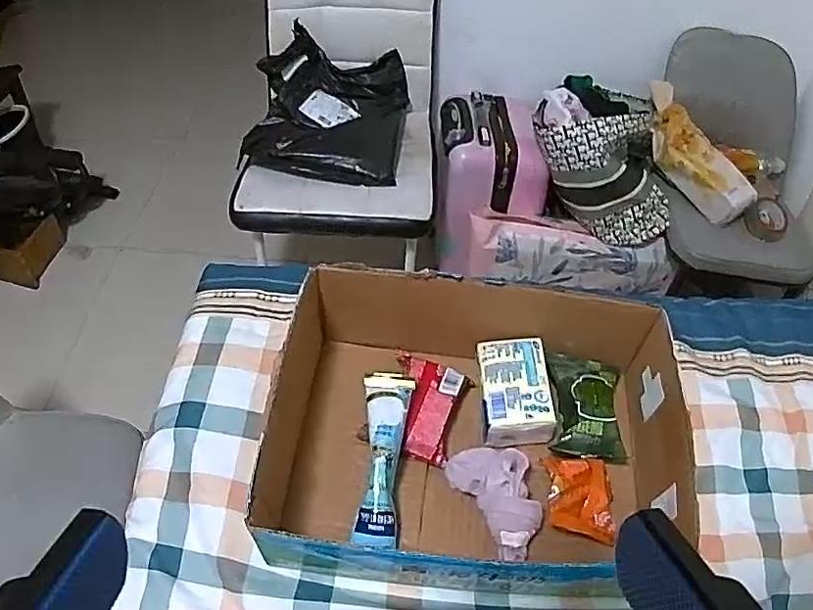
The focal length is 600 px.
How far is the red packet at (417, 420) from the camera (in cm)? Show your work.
Real span ≈ 9.2 cm
Edges: (407, 454), (437, 362)
Span in the image = √((437 − 407)² + (454 − 362)²) = 97 px
Distance = focal length × real span ÷ span in the image = 600 × 9.2 ÷ 97 = 56.9 cm
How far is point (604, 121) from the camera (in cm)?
111.9
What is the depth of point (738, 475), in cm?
51.1
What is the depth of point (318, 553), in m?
0.407
